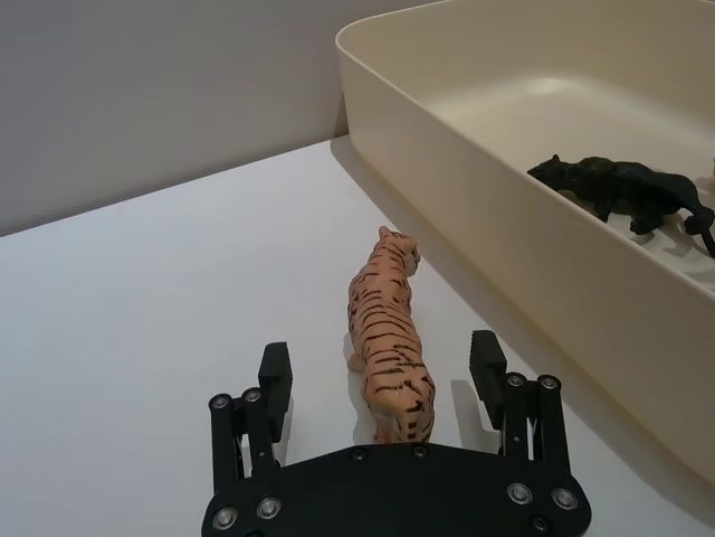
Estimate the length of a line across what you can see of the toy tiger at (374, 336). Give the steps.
True size ≈ 2.4 cm
Edge pixels: (349, 340), (417, 332)
Size in the image = sqrt((417 - 349)^2 + (340 - 332)^2) = 68 px
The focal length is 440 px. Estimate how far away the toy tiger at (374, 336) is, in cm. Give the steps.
Depth = focal length * true size / size in the image = 440 * 2.4 / 68 = 15.5 cm
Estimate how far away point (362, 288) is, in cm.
16.4
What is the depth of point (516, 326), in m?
0.207
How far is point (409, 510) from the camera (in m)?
0.102
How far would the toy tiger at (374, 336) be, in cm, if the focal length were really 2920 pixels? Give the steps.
Depth = focal length * true size / size in the image = 2920 * 2.4 / 68 = 103.1 cm
